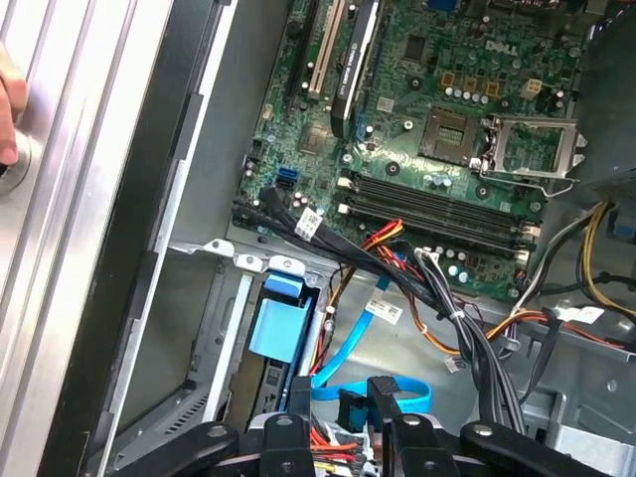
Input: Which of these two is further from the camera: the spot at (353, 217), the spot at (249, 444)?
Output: the spot at (353, 217)
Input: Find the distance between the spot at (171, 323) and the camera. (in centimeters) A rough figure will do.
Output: 27 centimeters
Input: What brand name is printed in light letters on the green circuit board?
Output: The name DELL is printed on the board.
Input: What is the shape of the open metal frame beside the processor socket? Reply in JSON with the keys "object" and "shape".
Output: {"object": "open metal frame", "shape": "rectangular"}
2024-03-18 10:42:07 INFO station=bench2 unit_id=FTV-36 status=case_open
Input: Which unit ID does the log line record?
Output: The log line records the unit ID FTV-36.
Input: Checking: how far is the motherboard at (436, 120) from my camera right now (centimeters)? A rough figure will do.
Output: 32 centimeters
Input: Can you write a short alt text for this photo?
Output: A view from above into an open computer case, with a gripper at the bottom edge and a person's fingers at the left.
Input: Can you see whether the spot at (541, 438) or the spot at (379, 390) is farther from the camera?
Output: the spot at (541, 438)
